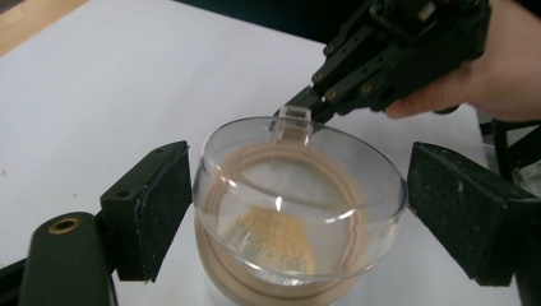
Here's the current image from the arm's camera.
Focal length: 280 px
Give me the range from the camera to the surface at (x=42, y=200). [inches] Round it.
8 in

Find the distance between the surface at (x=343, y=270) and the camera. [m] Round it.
0.08 m

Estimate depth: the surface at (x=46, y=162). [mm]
220 mm

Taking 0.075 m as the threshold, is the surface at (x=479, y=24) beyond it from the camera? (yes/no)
yes

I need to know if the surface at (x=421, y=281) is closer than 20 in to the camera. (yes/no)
yes

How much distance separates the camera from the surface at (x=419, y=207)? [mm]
93 mm

